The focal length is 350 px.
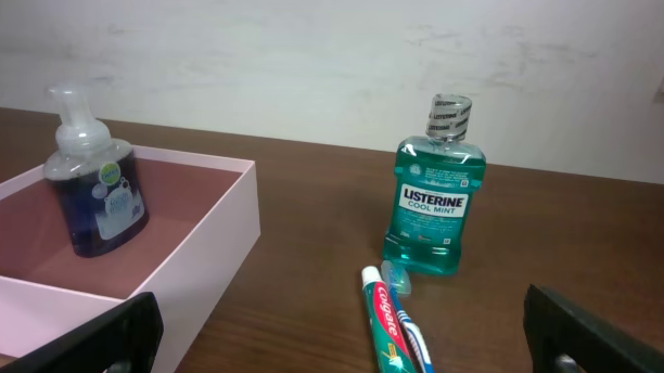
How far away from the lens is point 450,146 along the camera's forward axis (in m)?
0.299

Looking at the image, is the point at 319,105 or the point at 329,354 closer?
the point at 329,354

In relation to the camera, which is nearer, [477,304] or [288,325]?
[288,325]

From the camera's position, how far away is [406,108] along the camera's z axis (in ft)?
1.925

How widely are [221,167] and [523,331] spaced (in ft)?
1.030

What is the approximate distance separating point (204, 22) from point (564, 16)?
0.547 m

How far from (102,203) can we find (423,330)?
32.4 cm

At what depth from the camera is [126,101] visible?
687 millimetres

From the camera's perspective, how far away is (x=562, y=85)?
0.524 metres

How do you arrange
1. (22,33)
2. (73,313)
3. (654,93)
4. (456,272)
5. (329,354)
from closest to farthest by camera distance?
(73,313), (329,354), (456,272), (654,93), (22,33)

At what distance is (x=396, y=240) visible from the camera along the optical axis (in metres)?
0.357

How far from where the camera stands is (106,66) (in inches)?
25.93

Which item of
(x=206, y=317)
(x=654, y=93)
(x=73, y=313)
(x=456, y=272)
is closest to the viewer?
(x=73, y=313)

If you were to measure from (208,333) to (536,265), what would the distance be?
0.337 m

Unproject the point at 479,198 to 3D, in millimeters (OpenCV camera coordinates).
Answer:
(208, 18, 499)

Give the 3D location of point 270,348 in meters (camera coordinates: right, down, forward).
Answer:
(-0.049, 0.129, 0.279)

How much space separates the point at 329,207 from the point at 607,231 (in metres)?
0.352

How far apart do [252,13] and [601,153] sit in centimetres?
60.4

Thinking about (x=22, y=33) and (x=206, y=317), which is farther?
(x=22, y=33)

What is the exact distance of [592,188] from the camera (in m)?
0.540

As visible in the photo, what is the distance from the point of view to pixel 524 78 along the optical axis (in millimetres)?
530

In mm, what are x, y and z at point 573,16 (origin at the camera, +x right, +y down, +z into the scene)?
(333, -234, 480)

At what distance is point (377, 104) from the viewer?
59.2 cm
